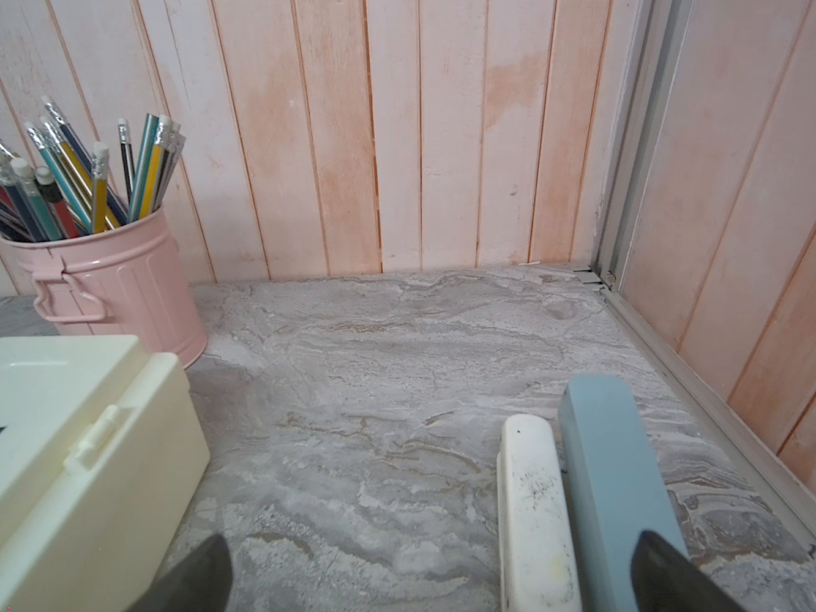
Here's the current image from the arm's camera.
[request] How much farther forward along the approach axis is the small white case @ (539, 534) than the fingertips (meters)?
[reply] 0.067
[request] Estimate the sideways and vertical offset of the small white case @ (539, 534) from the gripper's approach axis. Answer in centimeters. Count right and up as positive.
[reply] [4.6, -7.7]
